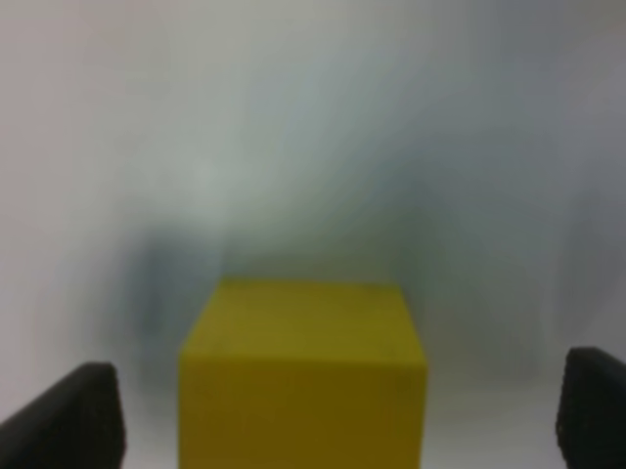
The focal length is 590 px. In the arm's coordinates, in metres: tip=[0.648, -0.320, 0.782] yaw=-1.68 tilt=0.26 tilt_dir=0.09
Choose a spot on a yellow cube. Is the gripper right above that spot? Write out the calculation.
Yellow cube: at (304, 371)
Going straight down, the gripper lands at: (327, 383)
Gap right in the picture ≈ -0.004 m
Gap up in the picture ≈ 0.014 m
Picture right, in the arm's axes = (cos(yaw), sin(yaw)) = (cos(-1.68), sin(-1.68)) = (-0.109, -0.994)
Picture up, in the arm's axes = (-sin(yaw), cos(yaw)) = (0.994, -0.109)
Move = gap right · picture right + gap up · picture up = -0.004 · (-0.109, -0.994) + 0.014 · (0.994, -0.109) = (0.014, 0.002) m
Goal = tip + move = (0.648, -0.320) + (0.014, 0.002) = (0.662, -0.318) m
Distance to move = √(0.014² + 0.002²) = 0.014 m
Lined up (within 0.02 m)? 0.014 < 0.02, so yes
